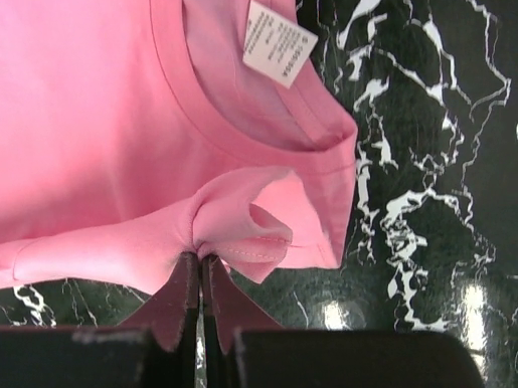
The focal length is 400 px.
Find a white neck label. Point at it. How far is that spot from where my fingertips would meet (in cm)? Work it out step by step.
Where the fingertips would meet: pixel (200, 259), depth ~ 14.9 cm
White neck label: pixel (279, 42), depth ~ 21.9 cm
Forward = object depth - fingertip depth = 21.9 - 14.9 = 7.0 cm
Right of the fingertips ~ 4.3 cm
Down from the fingertips ~ -11.2 cm
Distance = sqrt(forward**2 + right**2 + down**2) = sqrt(7.0**2 + 4.3**2 + (-11.2)**2) = 13.9 cm
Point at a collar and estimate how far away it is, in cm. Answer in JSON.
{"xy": [168, 25], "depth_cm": 22.6}
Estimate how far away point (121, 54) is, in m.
0.237
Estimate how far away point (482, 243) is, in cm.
25.9
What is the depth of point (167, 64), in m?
0.236
